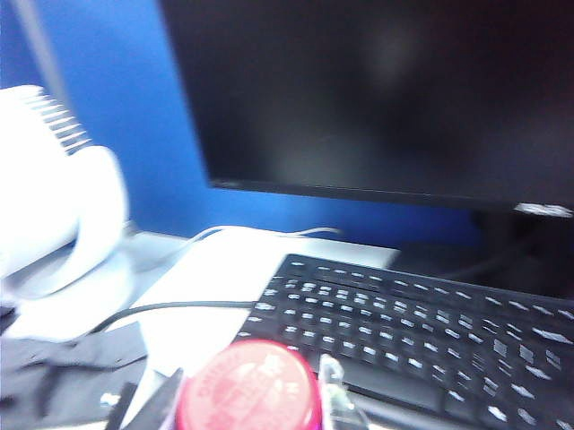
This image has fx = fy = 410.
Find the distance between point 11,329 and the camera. 46.6 cm
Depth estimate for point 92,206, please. 46.9 cm
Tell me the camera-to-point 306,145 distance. 36.2 cm
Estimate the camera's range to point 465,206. 33.8 cm
